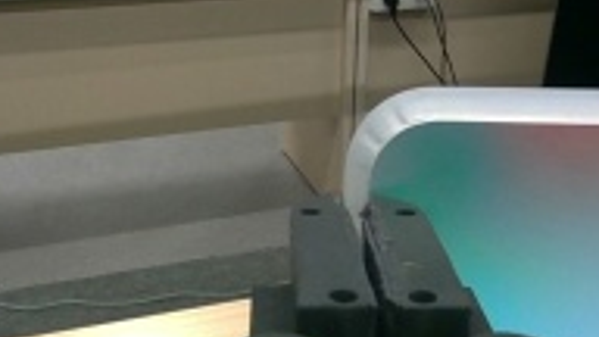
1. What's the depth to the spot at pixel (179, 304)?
1560 mm
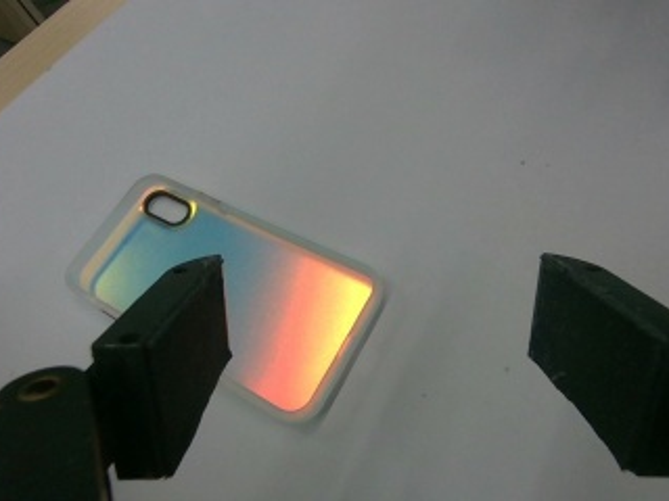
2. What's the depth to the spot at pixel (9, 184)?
282 mm
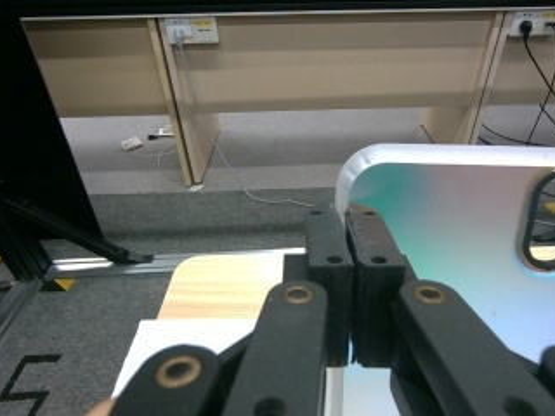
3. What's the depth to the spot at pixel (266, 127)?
2137 mm
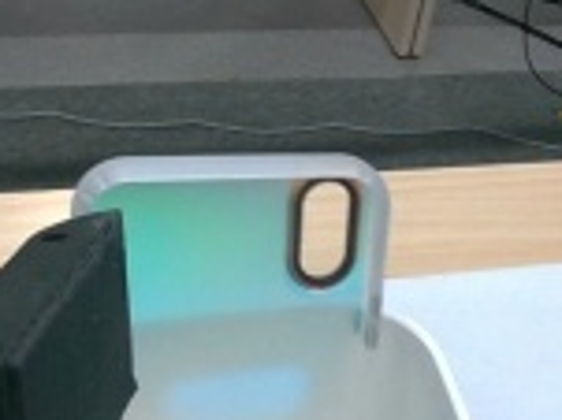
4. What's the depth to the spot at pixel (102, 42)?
1734 mm
